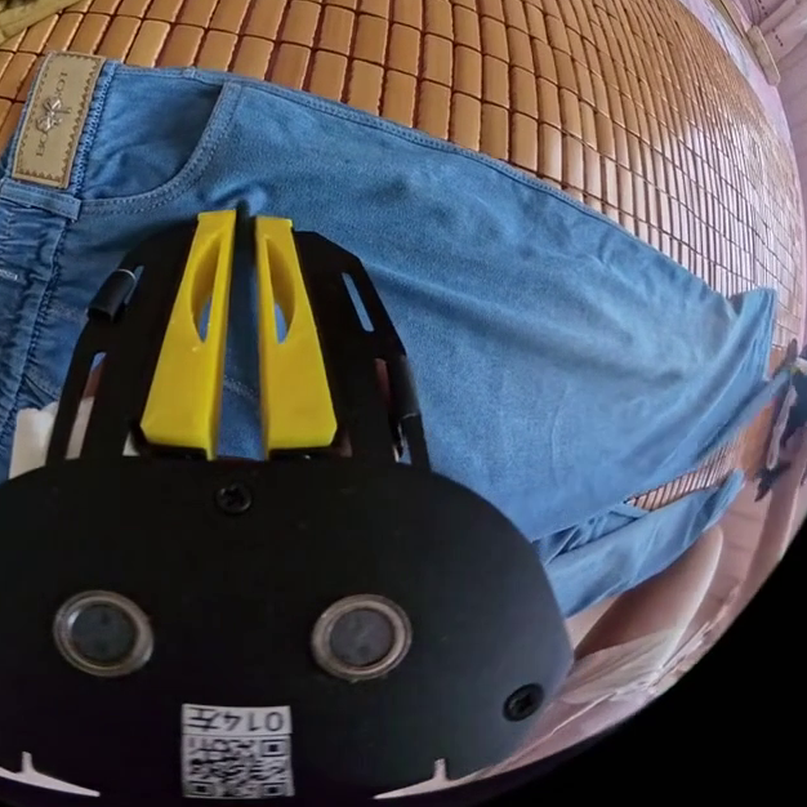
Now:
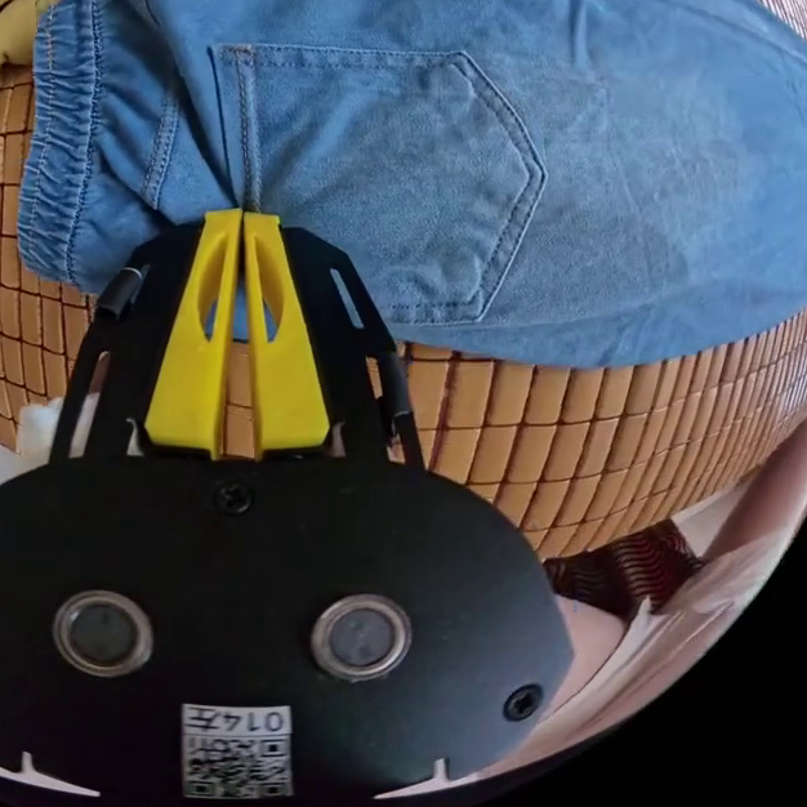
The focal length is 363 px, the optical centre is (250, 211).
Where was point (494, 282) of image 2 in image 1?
hidden
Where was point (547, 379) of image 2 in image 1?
hidden
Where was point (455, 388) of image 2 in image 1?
hidden
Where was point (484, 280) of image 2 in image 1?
hidden
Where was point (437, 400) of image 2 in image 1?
hidden
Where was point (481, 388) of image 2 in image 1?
hidden
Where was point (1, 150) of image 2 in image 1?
out of view
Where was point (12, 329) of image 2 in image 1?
out of view
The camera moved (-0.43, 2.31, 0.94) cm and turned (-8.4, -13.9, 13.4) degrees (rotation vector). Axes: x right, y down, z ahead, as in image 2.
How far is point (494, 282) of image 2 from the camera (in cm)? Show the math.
Same point in image 1: hidden, so can't triangulate
Estimated depth ≈ 14.0 cm
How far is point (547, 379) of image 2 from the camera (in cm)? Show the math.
Same point in image 1: hidden, so can't triangulate
Estimated depth ≈ 14.5 cm
